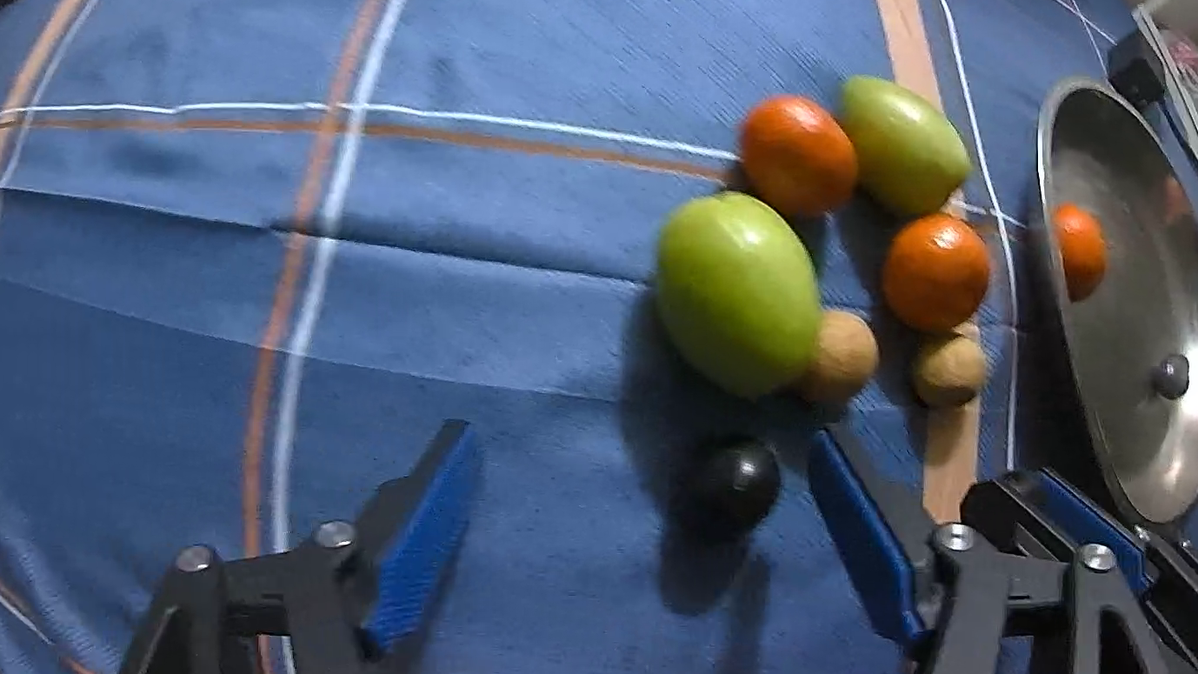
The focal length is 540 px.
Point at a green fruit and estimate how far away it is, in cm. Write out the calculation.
Location: (735, 276)
Edges: (699, 198), (775, 389)
Size in the image = √((775 - 699)² + (389 - 198)²) = 206 px
Real size ≈ 4.8 cm
Depth = focal length × real size / size in the image = 540 × 4.8 / 206 = 12.6 cm
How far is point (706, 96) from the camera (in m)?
0.17
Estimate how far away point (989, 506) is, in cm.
11.3
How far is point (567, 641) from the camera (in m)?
0.12
